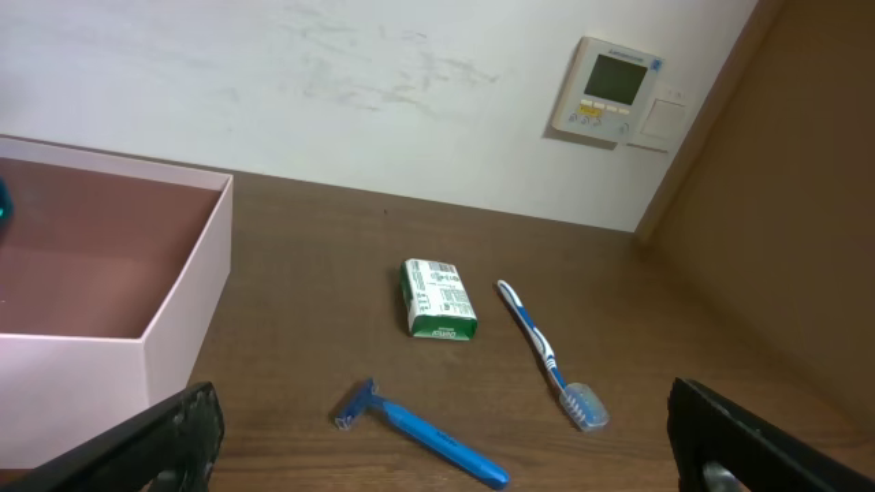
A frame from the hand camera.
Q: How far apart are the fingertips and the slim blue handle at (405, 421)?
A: 21 cm
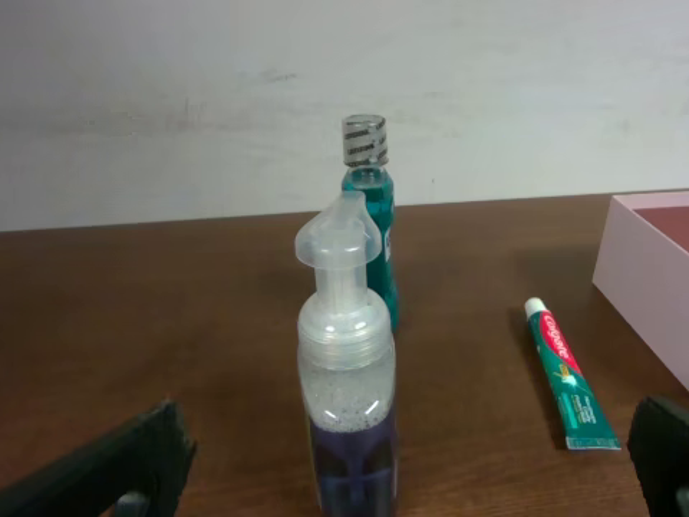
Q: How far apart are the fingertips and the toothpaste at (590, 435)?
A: 24 cm
